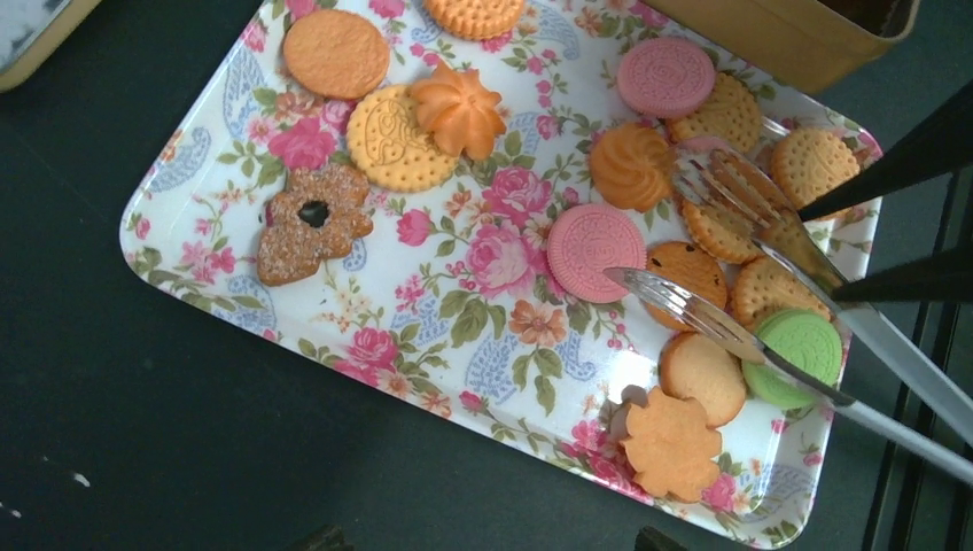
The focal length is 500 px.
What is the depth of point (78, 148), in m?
0.192
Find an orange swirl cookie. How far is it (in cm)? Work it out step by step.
Pixel: (633, 155)
Opposite edges: (608, 130), (657, 203)
Size in pixels = sqrt((657 - 608)^2 + (203 - 130)^2) = 88 px
Real size ≈ 4.0 cm
Depth = focal length * real size / size in pixels = 500 * 4.0 / 88 = 22.7 cm
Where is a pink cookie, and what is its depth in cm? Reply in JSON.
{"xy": [596, 241], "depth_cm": 21.8}
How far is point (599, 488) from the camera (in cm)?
20.8
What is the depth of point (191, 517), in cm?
17.7
